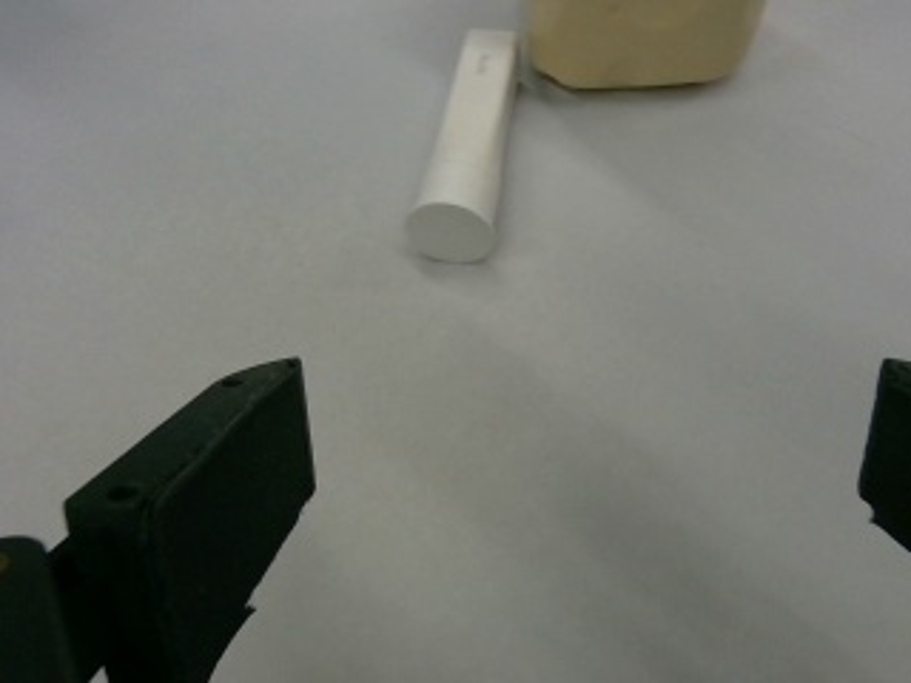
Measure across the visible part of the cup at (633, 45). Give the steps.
Actual size ≈ 7.7 cm
Edge pixels: (528, 45), (750, 45)
Size in pixels = 750 - 528 = 222 px
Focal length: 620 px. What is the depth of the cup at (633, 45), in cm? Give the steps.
Distance = focal length · actual size / size in pixels = 620 · 7.7 / 222 = 21.5 cm
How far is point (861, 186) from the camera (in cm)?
20.7
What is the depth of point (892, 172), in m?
0.21
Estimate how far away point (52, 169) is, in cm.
21.5
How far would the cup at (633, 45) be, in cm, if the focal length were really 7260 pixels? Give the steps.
Distance = focal length · actual size / size in pixels = 7260 · 7.7 / 222 = 251.8 cm
